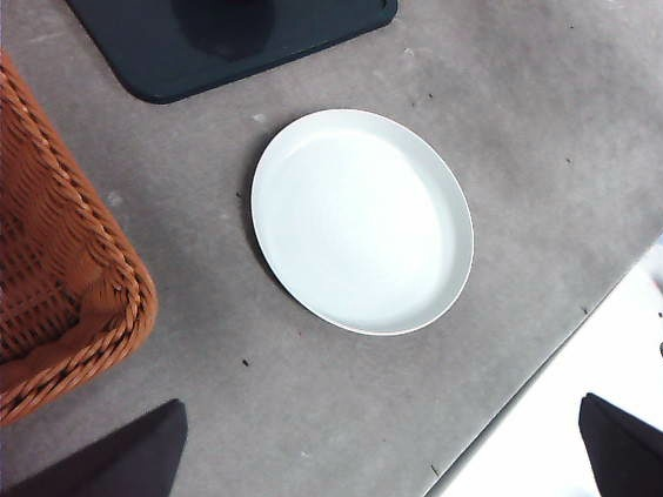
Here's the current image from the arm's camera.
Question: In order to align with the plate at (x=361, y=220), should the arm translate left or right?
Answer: left

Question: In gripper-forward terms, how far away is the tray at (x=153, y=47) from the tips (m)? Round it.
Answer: 0.31 metres

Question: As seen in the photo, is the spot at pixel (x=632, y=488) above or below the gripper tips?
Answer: below

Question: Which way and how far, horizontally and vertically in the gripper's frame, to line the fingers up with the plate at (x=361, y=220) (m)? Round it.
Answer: left 0.02 metres / down 0.03 metres

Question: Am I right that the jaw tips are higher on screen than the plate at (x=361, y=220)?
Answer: no

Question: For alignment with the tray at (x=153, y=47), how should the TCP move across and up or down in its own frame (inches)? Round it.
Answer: left 7 inches / up 4 inches

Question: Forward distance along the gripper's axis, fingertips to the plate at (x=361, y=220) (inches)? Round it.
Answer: 12 inches

